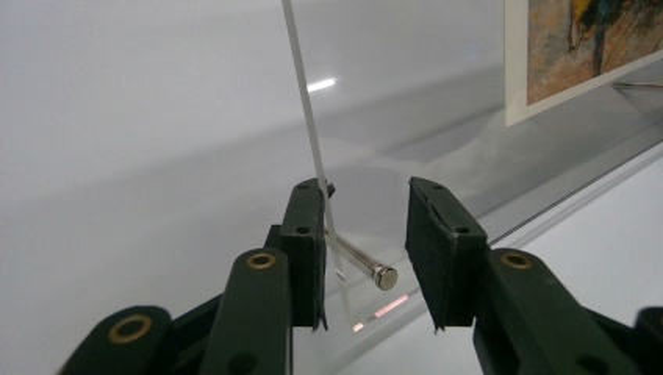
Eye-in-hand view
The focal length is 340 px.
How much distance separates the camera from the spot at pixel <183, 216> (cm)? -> Around 15 cm.
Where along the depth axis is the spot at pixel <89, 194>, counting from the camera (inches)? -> Around 6 in.
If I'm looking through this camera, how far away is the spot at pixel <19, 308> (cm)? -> Around 12 cm.
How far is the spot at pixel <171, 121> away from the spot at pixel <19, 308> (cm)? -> Around 10 cm.
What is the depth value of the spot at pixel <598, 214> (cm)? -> Around 21 cm.
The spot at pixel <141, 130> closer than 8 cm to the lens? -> No.
